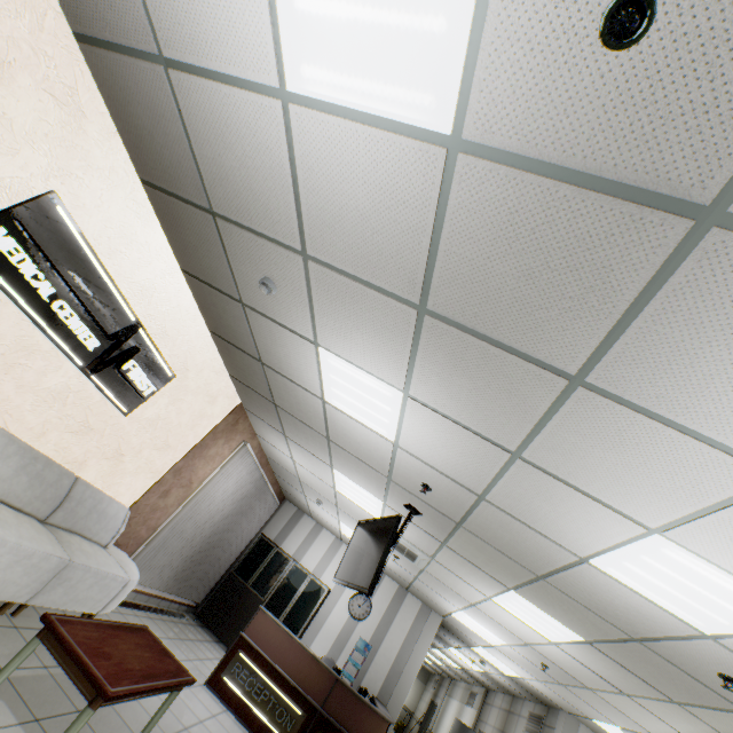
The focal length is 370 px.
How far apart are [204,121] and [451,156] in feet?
5.78

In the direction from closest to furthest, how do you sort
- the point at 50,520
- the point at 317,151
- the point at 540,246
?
the point at 540,246 → the point at 317,151 → the point at 50,520

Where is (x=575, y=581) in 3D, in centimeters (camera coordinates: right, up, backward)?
(211, -217, -370)

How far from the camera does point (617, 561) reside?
3.04m

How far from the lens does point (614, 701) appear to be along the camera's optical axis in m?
5.54

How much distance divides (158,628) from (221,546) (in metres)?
2.08

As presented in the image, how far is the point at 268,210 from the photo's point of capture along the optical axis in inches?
104

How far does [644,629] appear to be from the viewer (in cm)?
354

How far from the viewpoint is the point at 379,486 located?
518 cm

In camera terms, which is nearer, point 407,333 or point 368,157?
point 368,157

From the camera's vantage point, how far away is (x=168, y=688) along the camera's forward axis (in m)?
3.09

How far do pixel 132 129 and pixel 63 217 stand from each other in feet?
2.98

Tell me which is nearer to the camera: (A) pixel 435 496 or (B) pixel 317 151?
(B) pixel 317 151

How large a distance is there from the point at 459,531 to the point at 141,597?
598 centimetres

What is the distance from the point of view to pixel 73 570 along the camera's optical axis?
3.73 meters

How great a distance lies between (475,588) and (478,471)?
3.54 meters

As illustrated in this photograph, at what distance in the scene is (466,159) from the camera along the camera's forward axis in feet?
5.38

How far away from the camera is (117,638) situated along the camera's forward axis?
3.09 metres

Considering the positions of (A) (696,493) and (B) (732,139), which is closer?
(B) (732,139)

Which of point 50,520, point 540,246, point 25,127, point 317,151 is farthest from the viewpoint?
point 50,520

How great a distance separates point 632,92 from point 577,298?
2.67 feet

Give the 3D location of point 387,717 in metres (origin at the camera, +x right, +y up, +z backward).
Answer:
(0.33, -5.47, -5.71)

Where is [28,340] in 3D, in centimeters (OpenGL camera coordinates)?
(-301, 23, -326)
